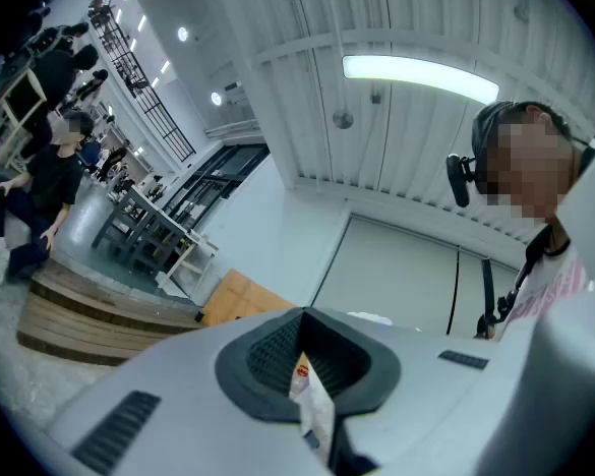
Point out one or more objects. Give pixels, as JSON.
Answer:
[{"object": "thin white slip", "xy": [309, 396]}]

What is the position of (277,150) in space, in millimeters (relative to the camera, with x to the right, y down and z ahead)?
(-253, -1081, 1716)

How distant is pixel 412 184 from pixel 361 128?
33.23 inches

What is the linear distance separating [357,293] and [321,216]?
101.1 centimetres

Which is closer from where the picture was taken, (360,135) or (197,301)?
(360,135)

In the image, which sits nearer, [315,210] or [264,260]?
[264,260]

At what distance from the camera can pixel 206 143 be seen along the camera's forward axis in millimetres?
4758

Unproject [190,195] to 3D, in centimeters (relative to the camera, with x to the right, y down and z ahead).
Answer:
(-286.6, -111.6, 356.0)

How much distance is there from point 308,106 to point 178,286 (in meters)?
2.545

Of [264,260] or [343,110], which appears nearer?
[343,110]

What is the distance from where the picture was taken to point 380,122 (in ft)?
3.461

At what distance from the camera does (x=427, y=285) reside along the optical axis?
1362 millimetres

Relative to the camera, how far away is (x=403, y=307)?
133.8 cm

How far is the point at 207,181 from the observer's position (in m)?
3.613

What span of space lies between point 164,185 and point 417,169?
6135 mm

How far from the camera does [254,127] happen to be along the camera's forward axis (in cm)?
378.5

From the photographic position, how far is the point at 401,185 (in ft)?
5.029

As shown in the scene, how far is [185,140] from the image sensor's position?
4.067 metres
